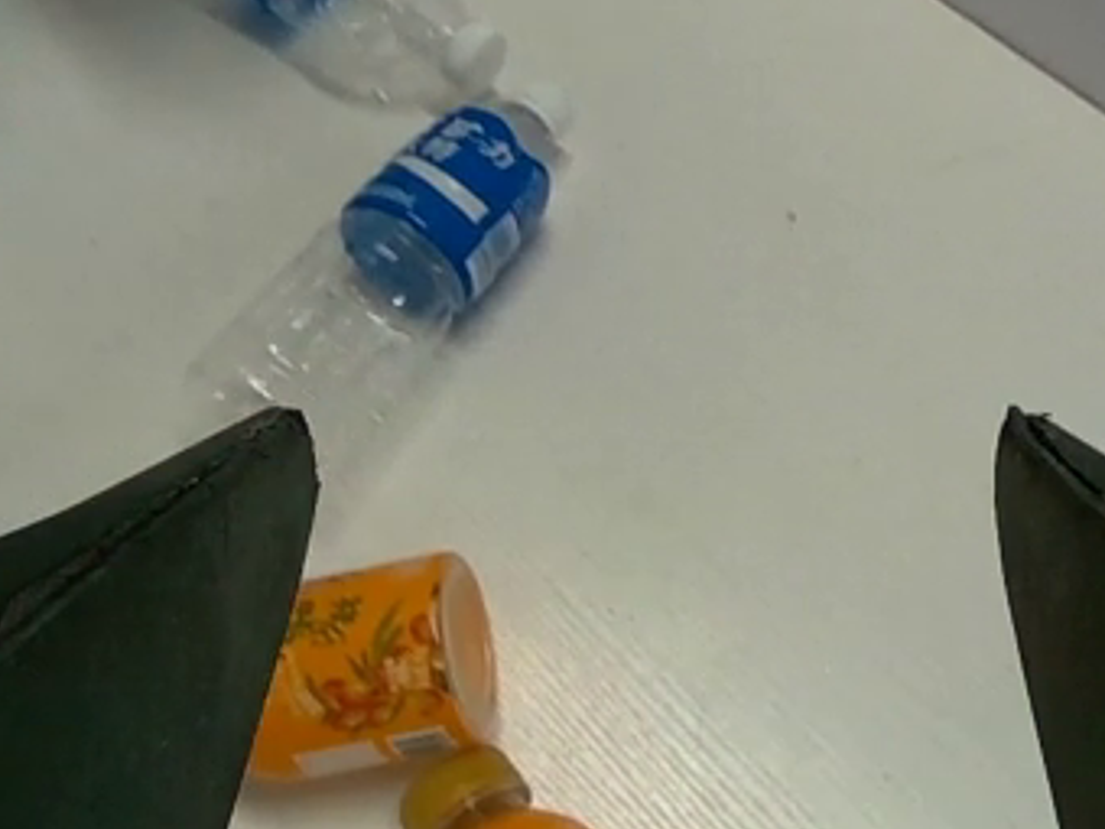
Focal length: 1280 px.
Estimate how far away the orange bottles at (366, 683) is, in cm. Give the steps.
Actual size ≈ 6.2 cm
Opposite edges: (343, 572), (383, 763)
Size in the image = sqrt((383 - 343)^2 + (763 - 572)^2) = 195 px
Depth = focal length * actual size / size in the image = 1280 * 6.2 / 195 = 40.7 cm
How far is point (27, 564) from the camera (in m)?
0.09
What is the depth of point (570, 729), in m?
0.46
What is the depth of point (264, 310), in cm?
53.4
